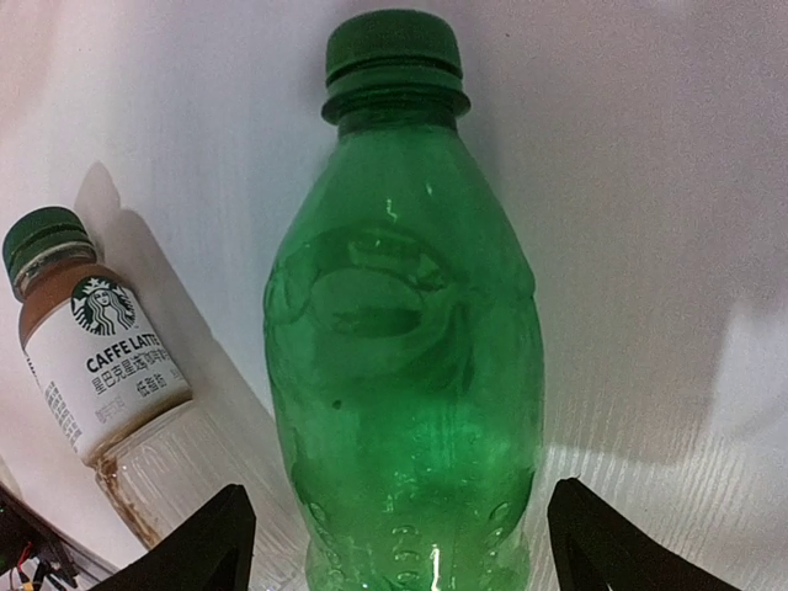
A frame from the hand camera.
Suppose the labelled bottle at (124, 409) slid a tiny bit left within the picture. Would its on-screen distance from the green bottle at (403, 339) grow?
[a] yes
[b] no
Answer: [a]
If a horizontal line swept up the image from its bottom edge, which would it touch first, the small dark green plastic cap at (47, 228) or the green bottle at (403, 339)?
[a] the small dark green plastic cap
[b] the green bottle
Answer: [b]
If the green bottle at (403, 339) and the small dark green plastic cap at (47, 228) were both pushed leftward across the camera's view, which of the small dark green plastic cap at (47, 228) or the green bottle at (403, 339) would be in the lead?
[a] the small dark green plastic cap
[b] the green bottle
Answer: [a]
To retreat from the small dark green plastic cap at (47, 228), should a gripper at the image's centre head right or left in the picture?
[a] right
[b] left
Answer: [a]
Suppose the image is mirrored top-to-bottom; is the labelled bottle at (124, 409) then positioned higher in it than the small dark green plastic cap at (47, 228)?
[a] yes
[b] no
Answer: [a]
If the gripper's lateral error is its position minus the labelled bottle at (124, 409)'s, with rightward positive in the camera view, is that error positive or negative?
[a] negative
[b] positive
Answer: [b]
